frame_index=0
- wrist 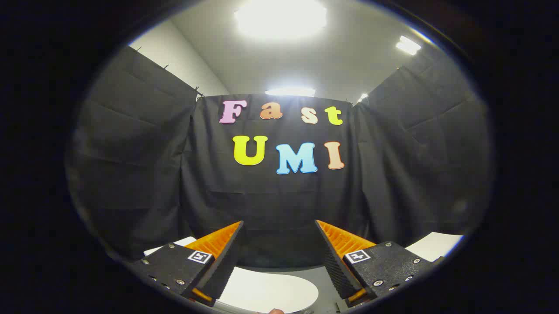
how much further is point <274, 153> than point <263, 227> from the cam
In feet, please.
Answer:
0.7
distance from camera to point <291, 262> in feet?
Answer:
3.3
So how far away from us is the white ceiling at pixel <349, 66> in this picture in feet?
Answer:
6.8
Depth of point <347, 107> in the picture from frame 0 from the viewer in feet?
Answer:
5.1
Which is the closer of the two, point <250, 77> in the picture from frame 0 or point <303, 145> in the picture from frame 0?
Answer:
point <303, 145> in the picture from frame 0
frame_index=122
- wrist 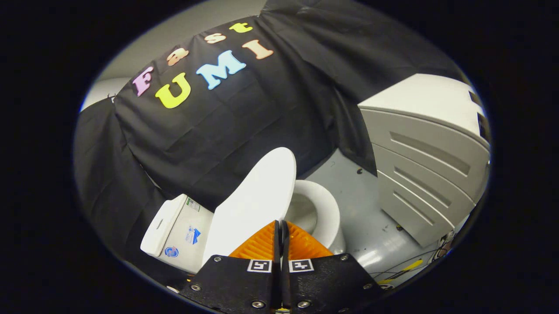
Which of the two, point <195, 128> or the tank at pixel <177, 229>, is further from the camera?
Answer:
point <195, 128>
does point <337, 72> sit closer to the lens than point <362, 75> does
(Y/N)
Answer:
N
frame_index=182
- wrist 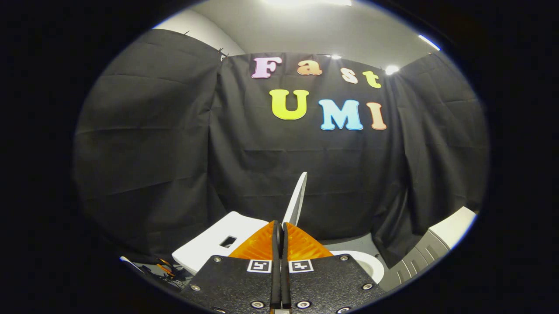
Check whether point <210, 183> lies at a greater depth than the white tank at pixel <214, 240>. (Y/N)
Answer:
Y
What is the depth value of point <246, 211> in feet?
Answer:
3.5
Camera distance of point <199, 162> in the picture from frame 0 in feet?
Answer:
3.7
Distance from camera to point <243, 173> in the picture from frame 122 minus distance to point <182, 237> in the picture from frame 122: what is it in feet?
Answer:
2.7
